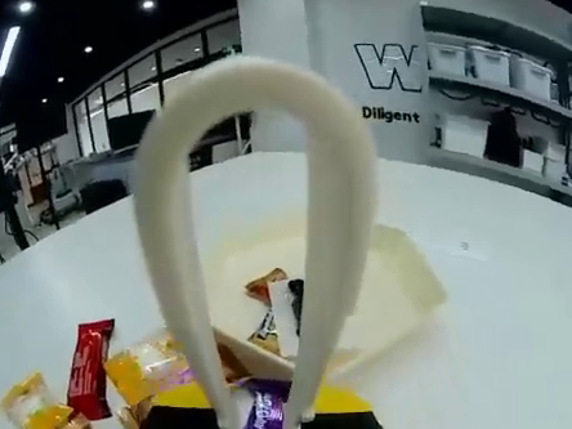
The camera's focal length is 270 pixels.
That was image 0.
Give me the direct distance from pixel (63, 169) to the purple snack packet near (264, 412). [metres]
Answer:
Approx. 4.947 m
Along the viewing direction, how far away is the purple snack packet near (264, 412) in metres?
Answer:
Approx. 0.119 m
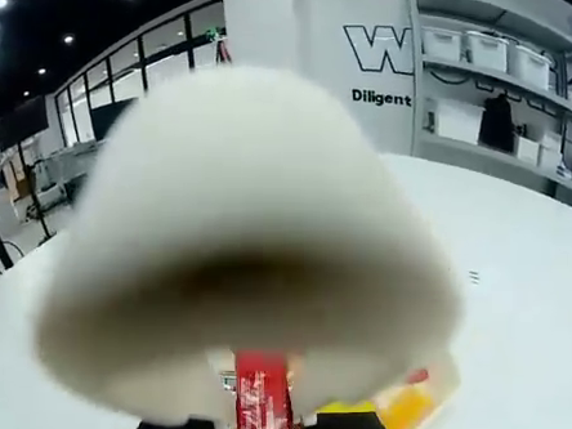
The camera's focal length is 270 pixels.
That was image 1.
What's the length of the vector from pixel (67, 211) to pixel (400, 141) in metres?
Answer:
Approx. 3.899 m
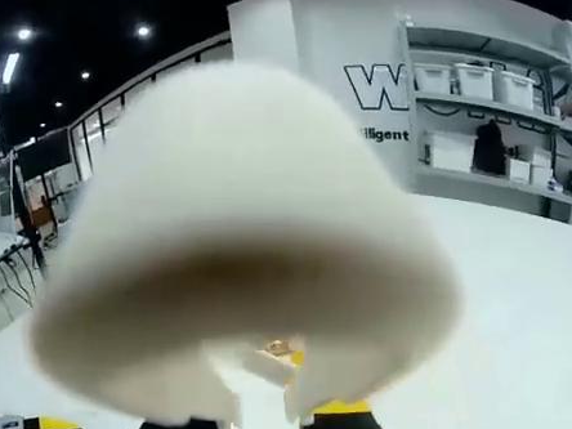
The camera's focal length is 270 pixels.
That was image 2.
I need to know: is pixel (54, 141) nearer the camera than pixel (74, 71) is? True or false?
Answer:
True
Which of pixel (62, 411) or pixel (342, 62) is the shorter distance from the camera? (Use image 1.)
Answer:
Pixel (62, 411)
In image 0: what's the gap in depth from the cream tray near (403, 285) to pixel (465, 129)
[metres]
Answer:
Approx. 1.402 m
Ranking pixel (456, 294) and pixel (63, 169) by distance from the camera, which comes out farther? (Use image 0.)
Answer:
Pixel (63, 169)
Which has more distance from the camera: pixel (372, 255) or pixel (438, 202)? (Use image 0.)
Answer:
Pixel (438, 202)
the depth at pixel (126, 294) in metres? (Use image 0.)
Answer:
Approx. 0.243 m
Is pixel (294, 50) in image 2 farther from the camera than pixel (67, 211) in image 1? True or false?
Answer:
False
